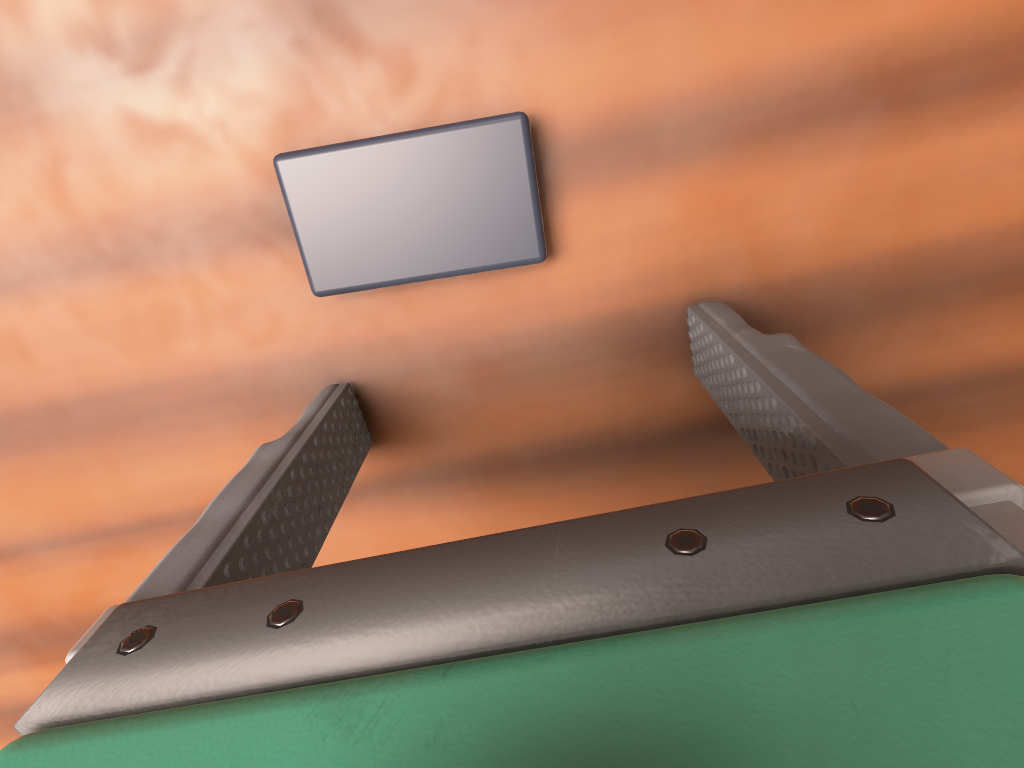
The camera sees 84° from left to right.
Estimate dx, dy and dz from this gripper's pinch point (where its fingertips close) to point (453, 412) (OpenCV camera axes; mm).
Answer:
(-23, 11, 5)

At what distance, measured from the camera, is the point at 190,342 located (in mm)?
183

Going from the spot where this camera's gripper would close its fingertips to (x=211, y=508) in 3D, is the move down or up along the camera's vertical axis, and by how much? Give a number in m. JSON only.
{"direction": "down", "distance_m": 0.030}

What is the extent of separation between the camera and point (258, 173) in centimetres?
16.2

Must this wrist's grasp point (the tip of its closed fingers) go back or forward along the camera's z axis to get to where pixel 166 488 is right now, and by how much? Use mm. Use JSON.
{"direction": "forward", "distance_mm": 19}

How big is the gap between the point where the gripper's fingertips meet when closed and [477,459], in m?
0.03

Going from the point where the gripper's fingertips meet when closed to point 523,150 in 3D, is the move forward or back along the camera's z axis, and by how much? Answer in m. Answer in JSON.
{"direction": "back", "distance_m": 0.037}

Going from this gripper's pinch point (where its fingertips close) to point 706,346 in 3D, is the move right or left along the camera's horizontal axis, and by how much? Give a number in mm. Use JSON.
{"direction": "right", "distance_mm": 52}

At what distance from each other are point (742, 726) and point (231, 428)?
189 mm

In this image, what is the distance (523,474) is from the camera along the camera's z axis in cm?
20.0

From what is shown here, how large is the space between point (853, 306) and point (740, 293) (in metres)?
0.04

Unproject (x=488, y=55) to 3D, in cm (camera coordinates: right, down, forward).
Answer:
(-0.6, -8.7, 15.0)

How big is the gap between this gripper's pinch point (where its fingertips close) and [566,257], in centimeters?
4.2

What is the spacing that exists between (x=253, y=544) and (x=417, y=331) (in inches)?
3.30

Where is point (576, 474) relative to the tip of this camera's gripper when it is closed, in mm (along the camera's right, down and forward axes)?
(20, 34, 14)

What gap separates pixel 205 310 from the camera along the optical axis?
7.03 inches

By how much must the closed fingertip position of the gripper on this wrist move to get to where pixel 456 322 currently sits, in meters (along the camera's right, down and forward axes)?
(-0.021, -0.018, -0.007)

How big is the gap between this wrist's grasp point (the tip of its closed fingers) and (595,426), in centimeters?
3.1

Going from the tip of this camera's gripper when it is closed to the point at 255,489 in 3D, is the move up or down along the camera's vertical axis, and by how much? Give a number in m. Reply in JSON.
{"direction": "down", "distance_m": 0.026}

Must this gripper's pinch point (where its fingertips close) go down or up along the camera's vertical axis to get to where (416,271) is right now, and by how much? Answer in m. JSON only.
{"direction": "up", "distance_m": 0.030}
